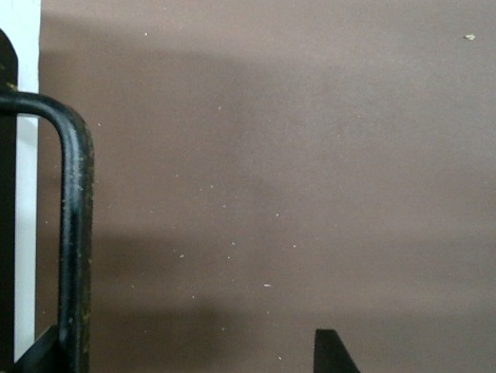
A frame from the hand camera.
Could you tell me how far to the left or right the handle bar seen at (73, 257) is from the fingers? 3.6 cm left.
